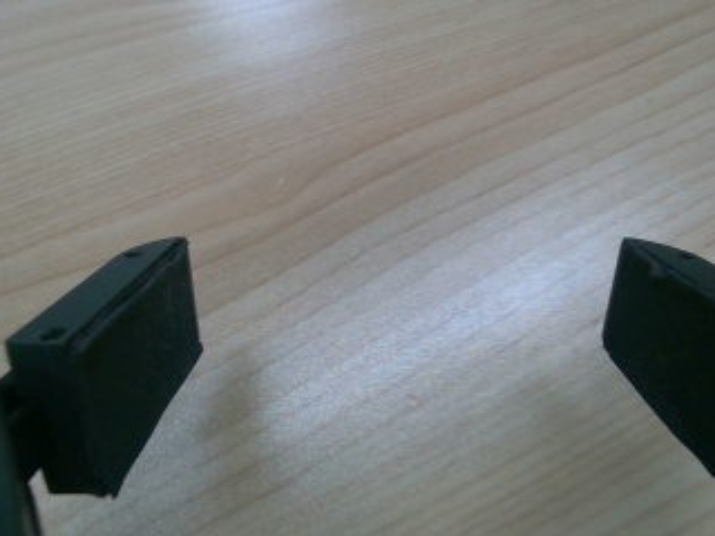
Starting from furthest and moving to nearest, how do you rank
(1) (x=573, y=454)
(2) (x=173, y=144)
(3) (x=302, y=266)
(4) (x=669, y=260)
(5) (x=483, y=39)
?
(5) (x=483, y=39) → (2) (x=173, y=144) → (3) (x=302, y=266) → (1) (x=573, y=454) → (4) (x=669, y=260)

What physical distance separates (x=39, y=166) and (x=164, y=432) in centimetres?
9.4

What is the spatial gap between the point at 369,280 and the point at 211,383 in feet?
0.150

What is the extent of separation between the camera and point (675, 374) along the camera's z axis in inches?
3.07

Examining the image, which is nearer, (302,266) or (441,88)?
(302,266)

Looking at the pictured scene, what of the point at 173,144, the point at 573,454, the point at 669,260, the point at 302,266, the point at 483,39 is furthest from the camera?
the point at 483,39

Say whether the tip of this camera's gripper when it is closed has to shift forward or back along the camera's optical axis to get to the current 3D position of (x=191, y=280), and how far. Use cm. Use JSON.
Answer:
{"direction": "back", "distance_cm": 1.8}

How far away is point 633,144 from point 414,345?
0.095 meters

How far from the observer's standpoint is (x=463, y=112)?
0.503ft

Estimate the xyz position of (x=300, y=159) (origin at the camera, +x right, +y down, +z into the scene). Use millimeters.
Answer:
(-17, -32, 146)

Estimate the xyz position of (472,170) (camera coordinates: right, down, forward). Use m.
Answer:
(0.034, -0.029, 0.142)

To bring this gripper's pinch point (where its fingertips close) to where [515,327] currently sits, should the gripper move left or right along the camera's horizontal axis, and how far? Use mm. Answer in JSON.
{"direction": "right", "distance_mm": 26}

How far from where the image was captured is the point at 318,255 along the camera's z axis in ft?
0.425

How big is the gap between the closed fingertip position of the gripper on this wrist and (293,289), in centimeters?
3.1

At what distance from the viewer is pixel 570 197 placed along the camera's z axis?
0.447 ft

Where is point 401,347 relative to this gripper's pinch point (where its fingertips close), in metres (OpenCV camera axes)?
(-0.002, 0.012, 0.003)

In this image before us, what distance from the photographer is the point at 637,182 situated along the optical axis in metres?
0.138

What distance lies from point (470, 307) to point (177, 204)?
0.086 meters

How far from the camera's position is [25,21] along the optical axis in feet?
0.596

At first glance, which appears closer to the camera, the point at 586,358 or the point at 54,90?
the point at 586,358

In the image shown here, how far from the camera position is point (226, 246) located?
5.19 inches

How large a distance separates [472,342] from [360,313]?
2.8 centimetres

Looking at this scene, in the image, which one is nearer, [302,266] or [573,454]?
[573,454]

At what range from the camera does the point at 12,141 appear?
153mm

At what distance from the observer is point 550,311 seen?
0.120 m

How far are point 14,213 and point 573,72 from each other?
0.586 ft

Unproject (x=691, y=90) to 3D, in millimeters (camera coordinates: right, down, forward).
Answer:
(110, -59, 156)
